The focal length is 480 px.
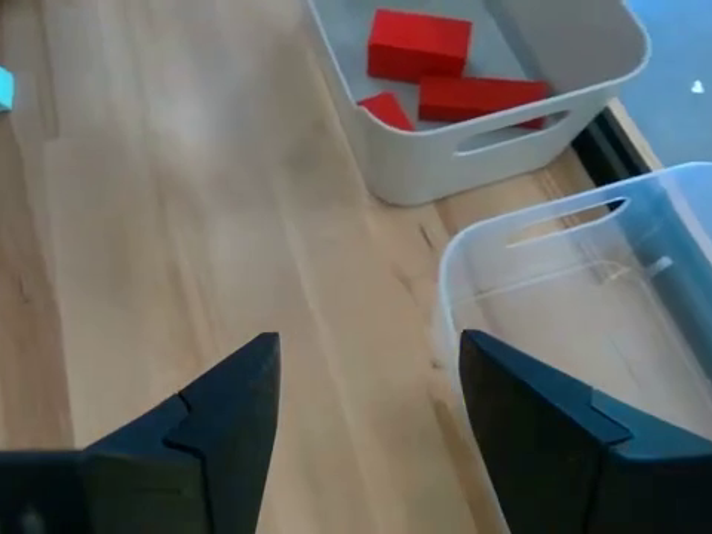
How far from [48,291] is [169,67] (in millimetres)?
170

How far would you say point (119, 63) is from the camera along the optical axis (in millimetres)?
325

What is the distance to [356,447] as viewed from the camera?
23.9cm

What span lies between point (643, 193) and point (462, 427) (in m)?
0.137

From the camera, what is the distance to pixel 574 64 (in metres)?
0.275

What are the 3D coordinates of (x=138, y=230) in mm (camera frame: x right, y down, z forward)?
(-130, -22, 279)

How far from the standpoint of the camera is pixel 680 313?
0.863 feet

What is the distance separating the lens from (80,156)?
297 mm

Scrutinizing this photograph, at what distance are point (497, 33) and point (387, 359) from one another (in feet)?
0.772

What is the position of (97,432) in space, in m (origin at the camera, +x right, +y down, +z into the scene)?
(-0.133, 0.085, 0.238)

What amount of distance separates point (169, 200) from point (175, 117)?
62mm

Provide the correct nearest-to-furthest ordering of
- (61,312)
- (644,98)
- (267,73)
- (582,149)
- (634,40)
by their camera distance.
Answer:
(634,40), (61,312), (582,149), (267,73), (644,98)

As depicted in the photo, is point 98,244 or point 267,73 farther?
point 267,73

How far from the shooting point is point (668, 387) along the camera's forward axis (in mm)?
253

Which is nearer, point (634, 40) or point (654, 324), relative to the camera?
point (634, 40)

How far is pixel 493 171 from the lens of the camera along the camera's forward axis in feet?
0.909

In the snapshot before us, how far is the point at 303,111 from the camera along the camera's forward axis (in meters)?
0.312

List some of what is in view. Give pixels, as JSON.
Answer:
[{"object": "white bin", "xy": [497, 141]}, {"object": "clear bin", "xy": [617, 310]}]
